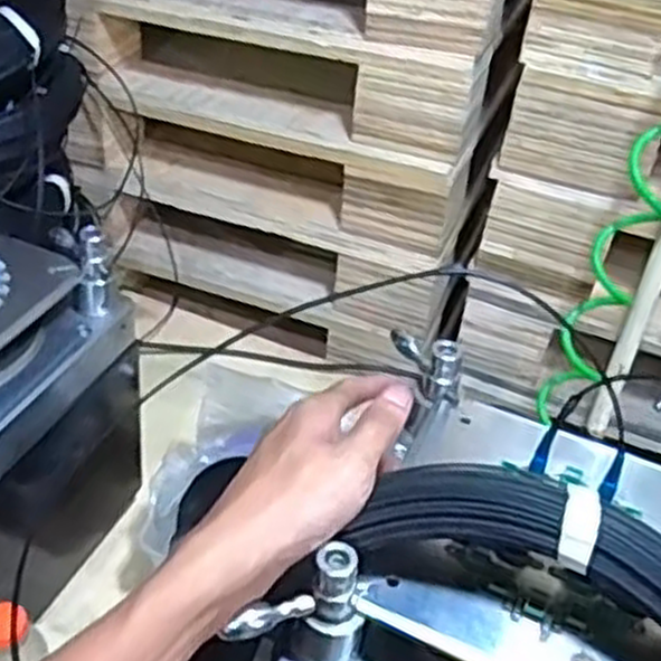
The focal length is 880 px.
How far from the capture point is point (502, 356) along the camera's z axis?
1.025 meters

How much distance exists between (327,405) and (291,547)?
8.9 cm

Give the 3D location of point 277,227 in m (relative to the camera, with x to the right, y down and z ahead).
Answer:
(-0.066, -0.129, 1.095)

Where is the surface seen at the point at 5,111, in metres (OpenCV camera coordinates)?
(-0.328, -0.221, 0.850)

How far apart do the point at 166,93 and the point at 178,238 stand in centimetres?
21.5

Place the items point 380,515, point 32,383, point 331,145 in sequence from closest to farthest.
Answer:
point 380,515
point 32,383
point 331,145

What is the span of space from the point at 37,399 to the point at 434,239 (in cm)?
54.6

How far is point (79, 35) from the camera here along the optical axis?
3.283ft

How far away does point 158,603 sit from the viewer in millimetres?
377

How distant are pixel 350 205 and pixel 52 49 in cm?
37.9

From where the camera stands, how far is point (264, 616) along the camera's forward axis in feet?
1.408

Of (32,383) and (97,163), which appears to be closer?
(32,383)

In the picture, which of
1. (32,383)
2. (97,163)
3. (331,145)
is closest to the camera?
(32,383)

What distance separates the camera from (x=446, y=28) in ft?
2.851

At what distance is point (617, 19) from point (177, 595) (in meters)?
0.659

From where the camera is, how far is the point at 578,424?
0.967 metres

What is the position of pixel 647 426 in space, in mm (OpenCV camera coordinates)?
(336, 101, 999)

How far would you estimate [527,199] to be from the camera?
3.037 feet

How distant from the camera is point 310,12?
0.993 meters

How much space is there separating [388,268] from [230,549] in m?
0.690

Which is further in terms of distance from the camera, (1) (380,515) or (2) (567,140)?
(2) (567,140)

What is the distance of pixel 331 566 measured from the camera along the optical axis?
1.396ft
